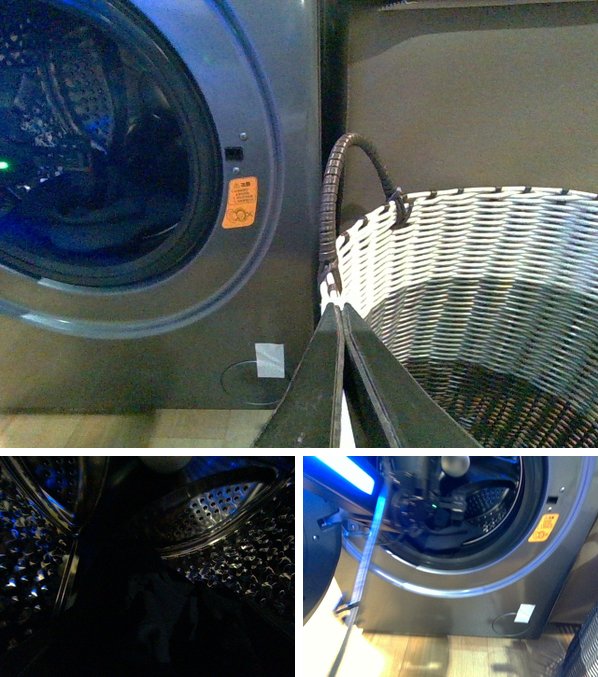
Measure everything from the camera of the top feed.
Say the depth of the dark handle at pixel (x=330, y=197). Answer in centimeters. 25.3 centimeters
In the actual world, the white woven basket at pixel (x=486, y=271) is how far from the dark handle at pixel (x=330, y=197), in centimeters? 30.4 centimeters
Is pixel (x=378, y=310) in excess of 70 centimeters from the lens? No
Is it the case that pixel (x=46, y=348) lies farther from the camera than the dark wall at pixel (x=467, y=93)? Yes
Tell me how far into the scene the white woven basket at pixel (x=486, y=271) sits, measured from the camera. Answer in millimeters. 459 millimeters
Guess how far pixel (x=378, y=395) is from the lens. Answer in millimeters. 69 millimeters
